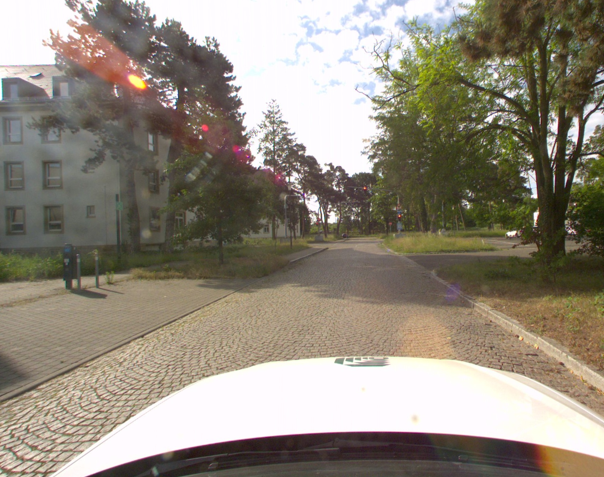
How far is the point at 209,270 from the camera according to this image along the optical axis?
14014mm

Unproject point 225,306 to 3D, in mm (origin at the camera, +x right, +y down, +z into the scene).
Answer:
(-1682, 1543, 8033)

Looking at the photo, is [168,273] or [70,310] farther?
[168,273]

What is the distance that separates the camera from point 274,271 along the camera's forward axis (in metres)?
14.7

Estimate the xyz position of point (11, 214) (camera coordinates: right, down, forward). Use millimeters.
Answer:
(-22277, -1915, 30212)

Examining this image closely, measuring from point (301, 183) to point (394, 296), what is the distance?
6079 cm

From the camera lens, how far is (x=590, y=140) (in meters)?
9.77

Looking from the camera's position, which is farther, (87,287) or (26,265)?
(26,265)

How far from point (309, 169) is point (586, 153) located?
51.1 meters

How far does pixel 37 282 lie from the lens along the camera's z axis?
13664mm

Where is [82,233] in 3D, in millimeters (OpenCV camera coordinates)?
(-16471, -403, 28766)

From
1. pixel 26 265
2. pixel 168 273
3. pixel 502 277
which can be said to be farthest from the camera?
pixel 26 265

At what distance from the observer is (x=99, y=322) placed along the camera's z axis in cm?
733

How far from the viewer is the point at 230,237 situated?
15.9 metres

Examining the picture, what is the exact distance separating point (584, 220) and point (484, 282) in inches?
125

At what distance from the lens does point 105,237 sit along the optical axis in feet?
93.4

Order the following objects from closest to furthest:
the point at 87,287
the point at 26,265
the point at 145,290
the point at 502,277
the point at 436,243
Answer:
1. the point at 502,277
2. the point at 145,290
3. the point at 87,287
4. the point at 26,265
5. the point at 436,243

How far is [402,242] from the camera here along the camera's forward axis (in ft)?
79.6

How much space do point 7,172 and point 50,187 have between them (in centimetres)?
363

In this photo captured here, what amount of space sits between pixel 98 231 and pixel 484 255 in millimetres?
27966

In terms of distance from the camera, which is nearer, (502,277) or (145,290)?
(502,277)

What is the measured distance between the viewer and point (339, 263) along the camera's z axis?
16144 millimetres

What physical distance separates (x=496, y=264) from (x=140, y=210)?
28.5m
